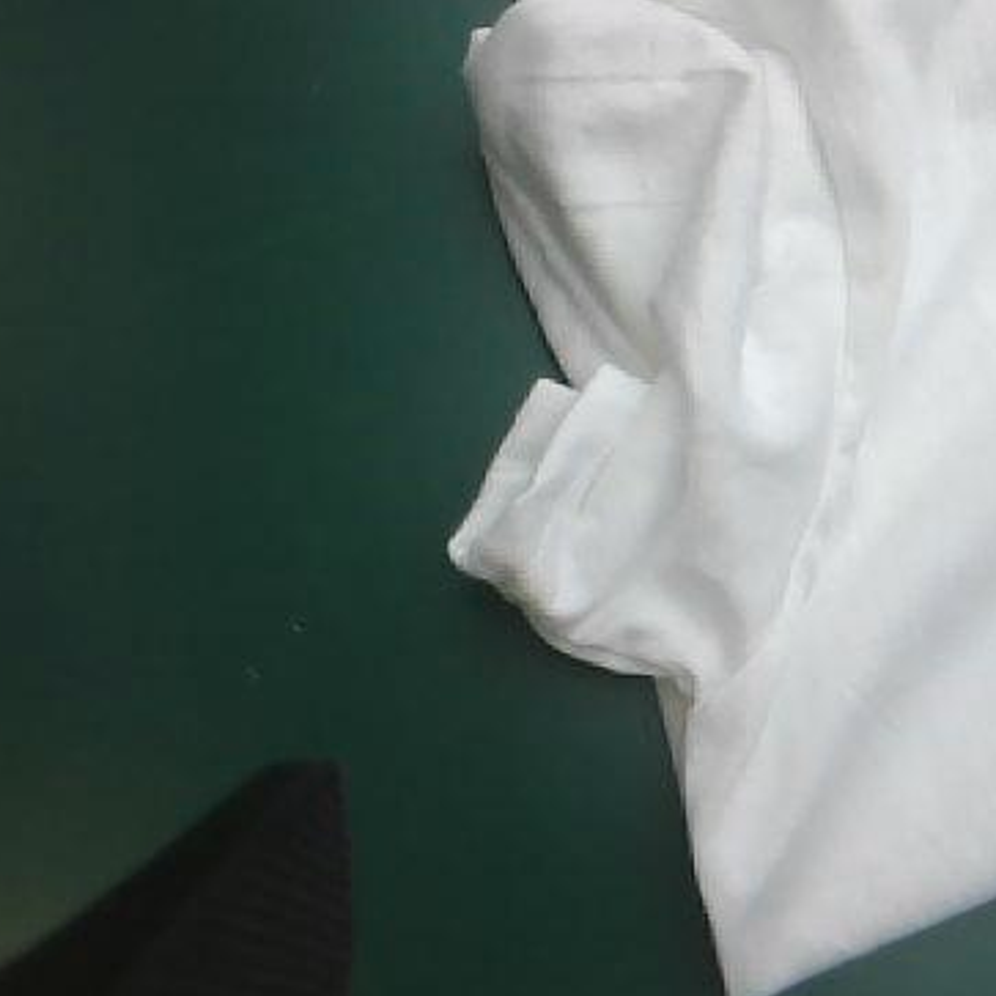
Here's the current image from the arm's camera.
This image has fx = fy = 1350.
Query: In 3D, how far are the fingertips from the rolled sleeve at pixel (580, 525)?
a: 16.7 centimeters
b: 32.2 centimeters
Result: a
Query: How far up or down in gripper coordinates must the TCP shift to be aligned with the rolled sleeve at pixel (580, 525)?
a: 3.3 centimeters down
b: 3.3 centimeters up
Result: a
